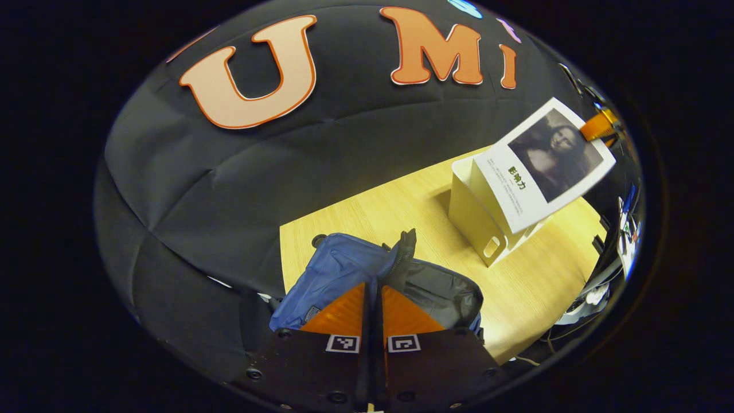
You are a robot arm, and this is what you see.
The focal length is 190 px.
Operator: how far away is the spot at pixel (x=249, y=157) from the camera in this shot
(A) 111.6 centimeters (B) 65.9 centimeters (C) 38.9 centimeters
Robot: (C) 38.9 centimeters
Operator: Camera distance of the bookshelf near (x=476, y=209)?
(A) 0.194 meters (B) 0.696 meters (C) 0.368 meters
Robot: (C) 0.368 meters
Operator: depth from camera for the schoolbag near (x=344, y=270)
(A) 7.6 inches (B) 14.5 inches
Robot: (B) 14.5 inches
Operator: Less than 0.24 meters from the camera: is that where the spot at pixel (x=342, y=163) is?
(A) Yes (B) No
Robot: (B) No
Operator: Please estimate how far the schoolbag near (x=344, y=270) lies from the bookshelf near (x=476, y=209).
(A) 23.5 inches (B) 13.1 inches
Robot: (B) 13.1 inches
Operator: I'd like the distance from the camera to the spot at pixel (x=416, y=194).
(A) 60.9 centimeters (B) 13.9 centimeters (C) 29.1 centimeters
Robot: (A) 60.9 centimeters
